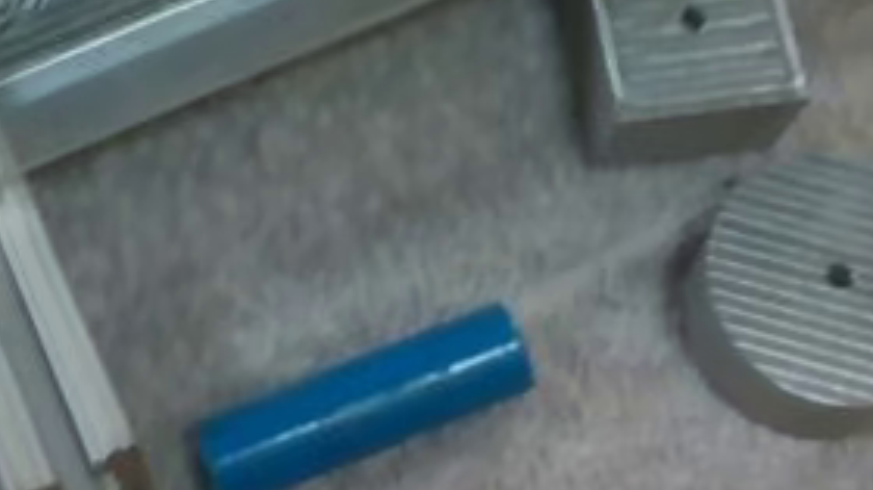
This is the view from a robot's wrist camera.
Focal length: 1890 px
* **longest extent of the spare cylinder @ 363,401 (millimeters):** 66
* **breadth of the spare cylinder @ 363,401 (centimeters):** 1.7
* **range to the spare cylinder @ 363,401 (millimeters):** 360
